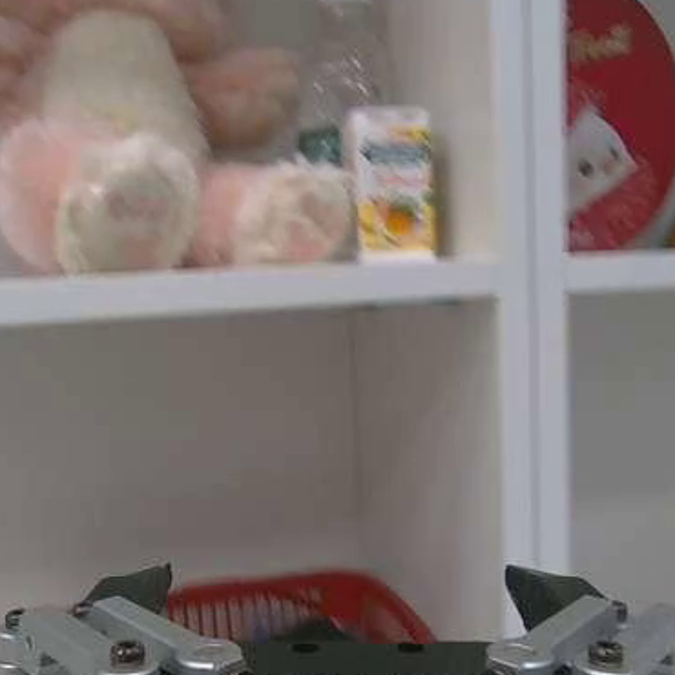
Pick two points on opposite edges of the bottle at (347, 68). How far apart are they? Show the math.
True size ≈ 4.7 cm
Endpoints: (310, 63), (388, 75)
Size in the image = √((388 - 310)² + (75 - 63)²) = 79 px
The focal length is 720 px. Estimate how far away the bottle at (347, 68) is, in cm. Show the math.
Distance from the camera = focal length × true size / size in the image = 720 × 4.7 / 79 = 42.8 cm
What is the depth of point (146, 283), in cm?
30.0
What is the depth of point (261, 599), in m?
0.579
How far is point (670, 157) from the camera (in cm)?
54.4
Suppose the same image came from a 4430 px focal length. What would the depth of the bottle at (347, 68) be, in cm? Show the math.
Distance from the camera = focal length × true size / size in the image = 4430 × 4.7 / 79 = 263.6 cm
